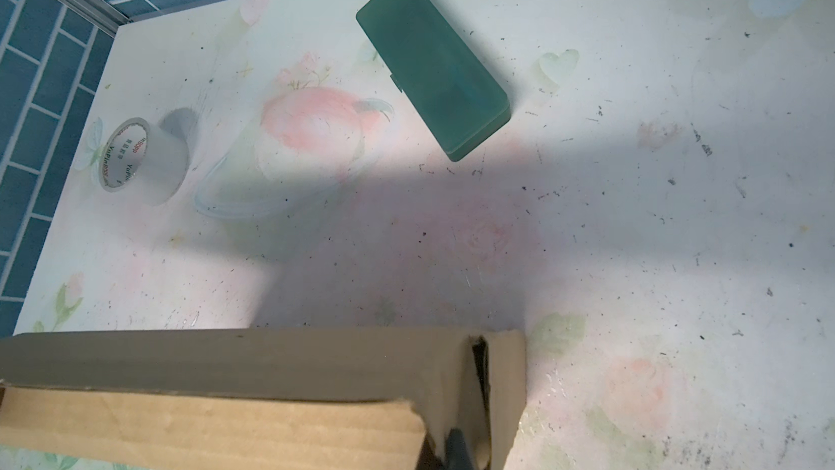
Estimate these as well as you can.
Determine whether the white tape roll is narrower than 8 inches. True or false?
True
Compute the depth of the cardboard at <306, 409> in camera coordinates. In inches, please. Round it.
3
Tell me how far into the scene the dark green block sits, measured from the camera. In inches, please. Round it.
12
